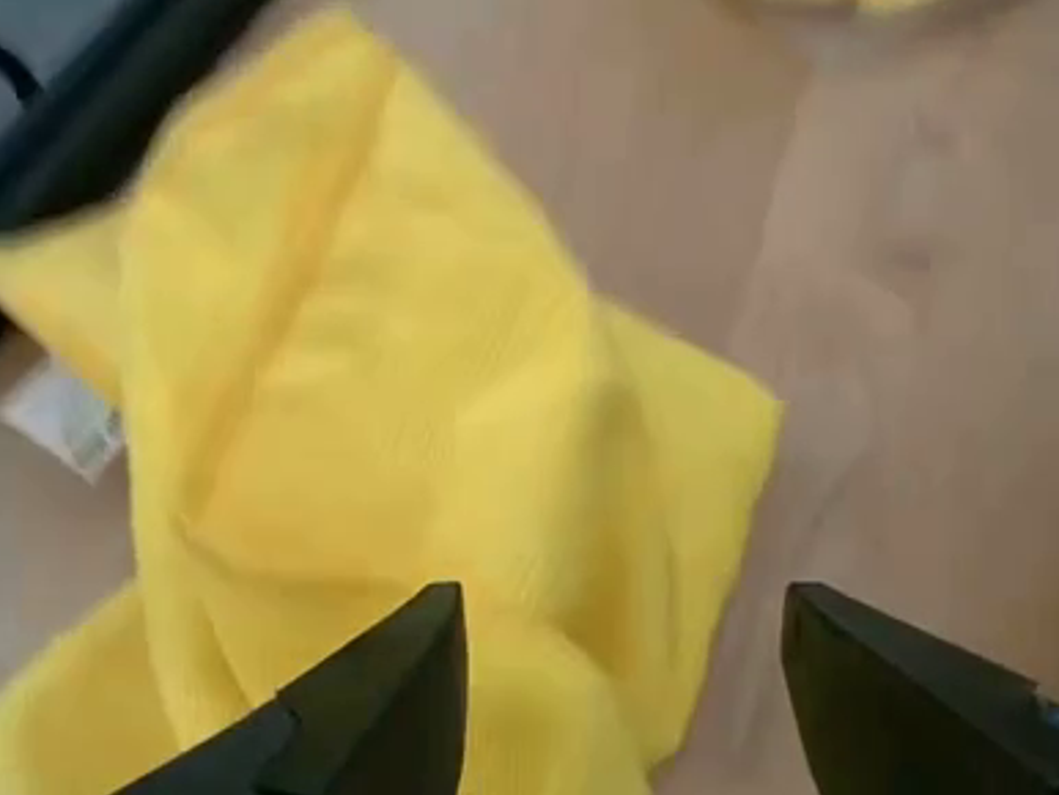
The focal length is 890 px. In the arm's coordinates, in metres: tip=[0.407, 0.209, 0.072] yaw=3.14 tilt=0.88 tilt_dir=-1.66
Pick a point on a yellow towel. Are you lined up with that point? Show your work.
Yellow towel: pixel (412, 420)
Going straight down, the gripper lands at: (596, 714)
Offset right in the picture: about -0.032 m
Offset up in the picture: about 0.057 m
Picture right, in the arm's axes = (cos(yaw), sin(yaw)) = (cos(3.14), sin(3.14)) = (-1.000, 0.002)
Picture up, in the arm's axes = (-sin(yaw), cos(yaw)) = (-0.002, -1.000)
Move = offset right * picture right + offset up * picture up = -0.032 * (-1.000, 0.002) + 0.057 * (-0.002, -1.000) = (0.032, -0.057) m
New position = tip + move = (0.407, 0.209) + (0.032, -0.057) = (0.439, 0.152) m
Length of the move = sqrt(0.032^2 + (-0.057)^2) = 0.065 m
Lined up (within 0.02 m)? 0.065 >= 0.02, so no
